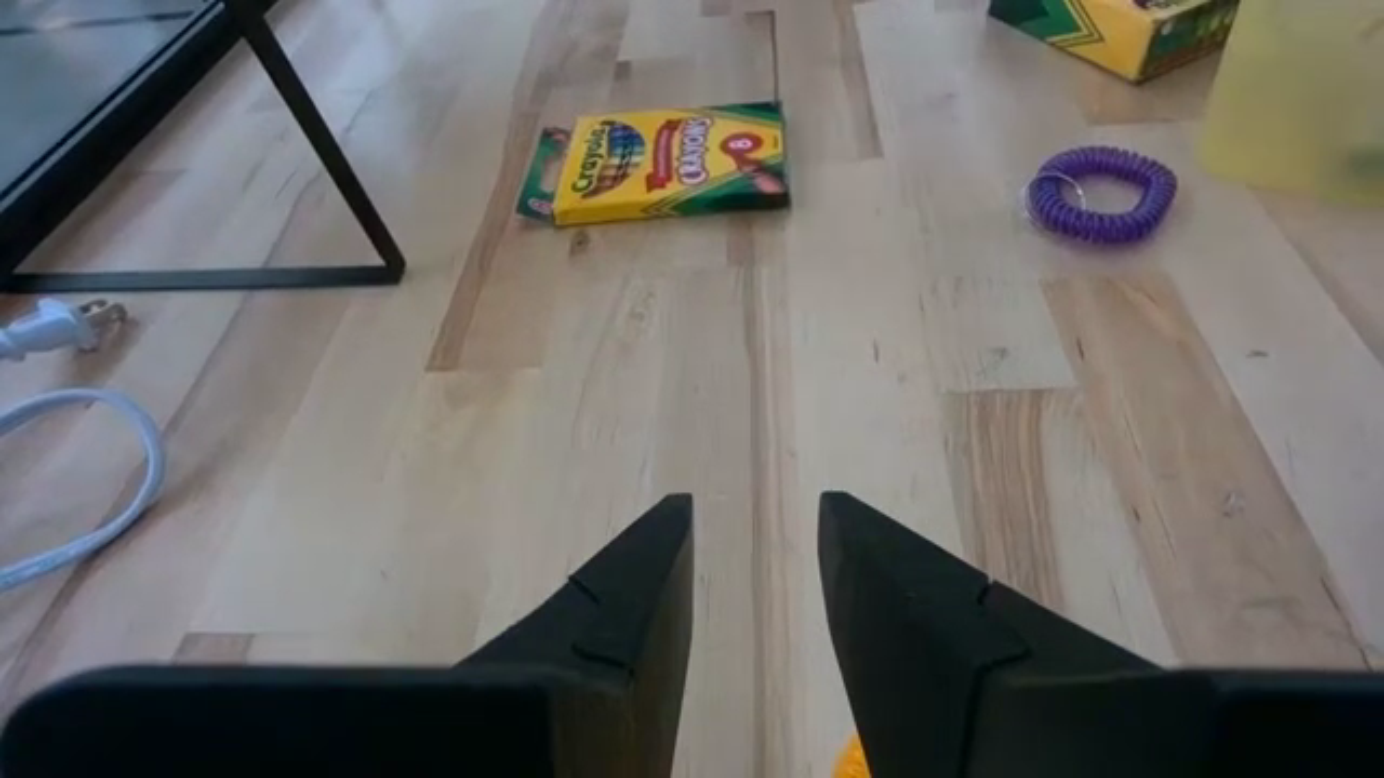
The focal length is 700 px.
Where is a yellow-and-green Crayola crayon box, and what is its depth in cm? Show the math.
Position in the image: (656, 163)
Edge pixels: (527, 174), (784, 153)
Span in the image = √((784 - 527)² + (174 - 153)²) = 258 px
Actual span ≈ 11.4 cm
Depth = focal length × actual span / span in the image = 700 × 11.4 / 258 = 30.9 cm
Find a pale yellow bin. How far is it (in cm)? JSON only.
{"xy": [1294, 111], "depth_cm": 23.2}
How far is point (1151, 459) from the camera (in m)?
0.197
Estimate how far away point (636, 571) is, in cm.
7.6
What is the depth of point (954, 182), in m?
0.285
